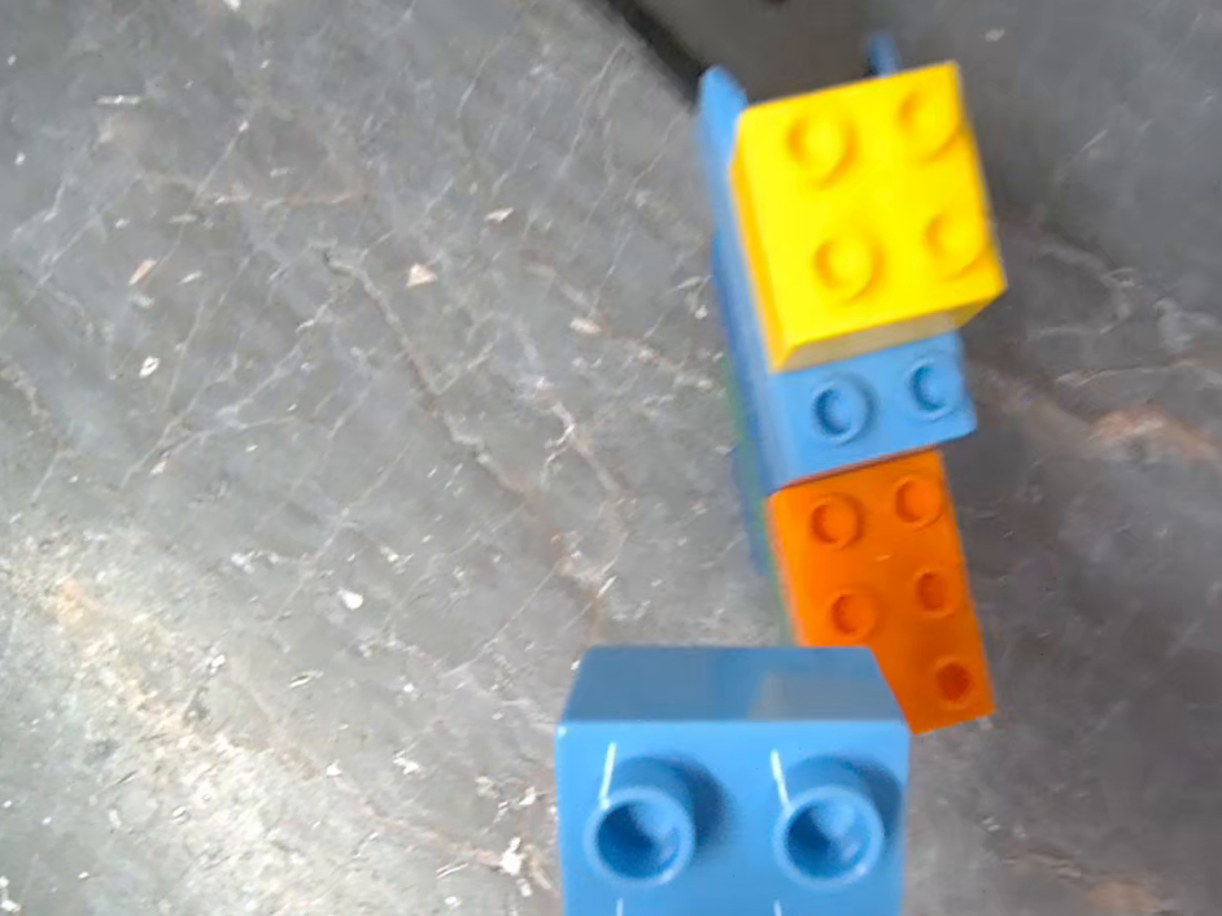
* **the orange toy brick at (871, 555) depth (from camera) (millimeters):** 161
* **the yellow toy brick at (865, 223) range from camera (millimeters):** 124
